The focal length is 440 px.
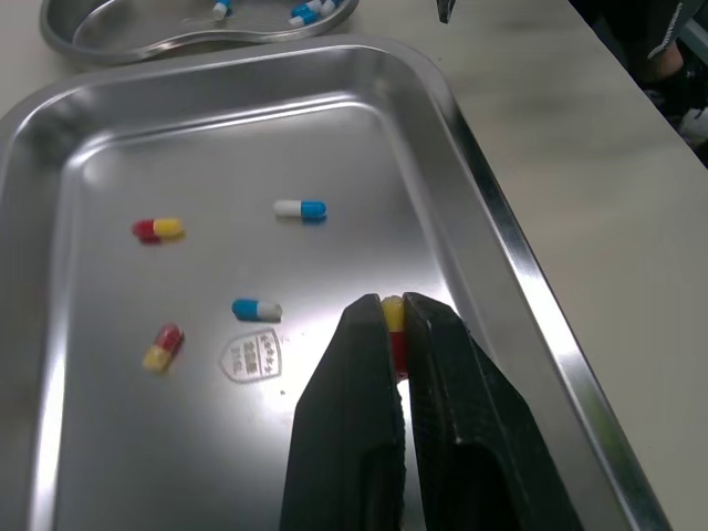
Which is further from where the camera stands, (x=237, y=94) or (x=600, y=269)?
(x=237, y=94)

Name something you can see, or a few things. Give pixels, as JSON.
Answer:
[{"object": "red-yellow capsule", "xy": [393, 319]}]

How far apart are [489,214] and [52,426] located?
179 millimetres

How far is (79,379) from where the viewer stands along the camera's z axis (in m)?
0.161

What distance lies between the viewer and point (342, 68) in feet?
0.748

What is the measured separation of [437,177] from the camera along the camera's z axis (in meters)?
0.196

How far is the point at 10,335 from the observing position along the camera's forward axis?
0.157 meters

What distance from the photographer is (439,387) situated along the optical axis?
0.221ft

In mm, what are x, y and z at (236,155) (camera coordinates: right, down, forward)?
(-60, -54, 216)

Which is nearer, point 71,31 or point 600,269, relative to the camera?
point 600,269

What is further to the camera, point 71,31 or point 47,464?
point 71,31

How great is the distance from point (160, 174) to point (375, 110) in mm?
113

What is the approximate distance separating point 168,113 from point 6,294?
0.114m

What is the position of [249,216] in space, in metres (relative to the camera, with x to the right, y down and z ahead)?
(-0.049, -0.022, 0.198)

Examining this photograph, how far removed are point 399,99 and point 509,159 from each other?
0.204ft

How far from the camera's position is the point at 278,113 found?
23.0 centimetres

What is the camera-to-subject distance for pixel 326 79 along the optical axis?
0.754ft

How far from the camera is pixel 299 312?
175mm
